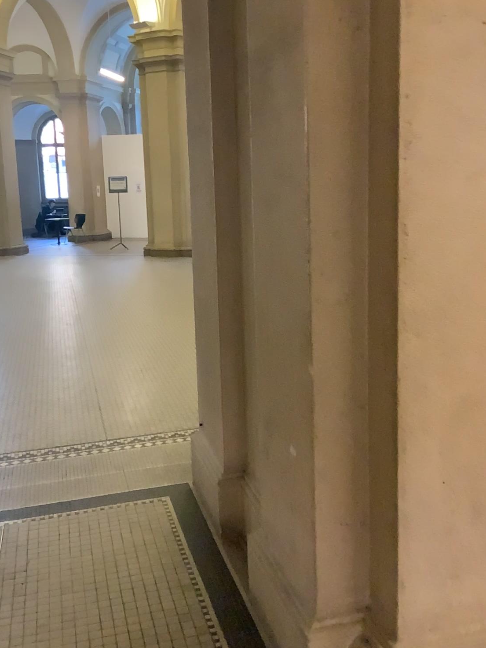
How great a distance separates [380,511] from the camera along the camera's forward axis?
80.8 inches

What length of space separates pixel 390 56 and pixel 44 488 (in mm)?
2785

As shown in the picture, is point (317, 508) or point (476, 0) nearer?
point (476, 0)

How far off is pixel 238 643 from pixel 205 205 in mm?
1644

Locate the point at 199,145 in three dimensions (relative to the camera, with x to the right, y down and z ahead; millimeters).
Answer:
(-187, -761, 2954)

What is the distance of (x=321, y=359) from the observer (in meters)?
1.96

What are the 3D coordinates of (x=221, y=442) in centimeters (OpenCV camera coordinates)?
(-9, 52, 315)

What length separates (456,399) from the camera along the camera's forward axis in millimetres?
1887

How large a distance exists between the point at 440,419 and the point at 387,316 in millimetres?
305

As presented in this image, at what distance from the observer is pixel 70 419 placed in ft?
14.9

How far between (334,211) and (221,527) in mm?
1754

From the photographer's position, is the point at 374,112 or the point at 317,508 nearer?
the point at 374,112

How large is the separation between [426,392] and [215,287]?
4.26 feet

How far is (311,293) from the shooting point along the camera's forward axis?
1916 mm

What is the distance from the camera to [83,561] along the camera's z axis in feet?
9.64

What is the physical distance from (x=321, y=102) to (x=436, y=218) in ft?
1.39

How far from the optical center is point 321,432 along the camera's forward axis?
79.1 inches

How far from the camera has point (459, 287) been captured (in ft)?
5.98

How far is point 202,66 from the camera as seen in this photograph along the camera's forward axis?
288cm

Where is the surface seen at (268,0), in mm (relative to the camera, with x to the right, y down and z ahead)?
(75, -954, 2017)
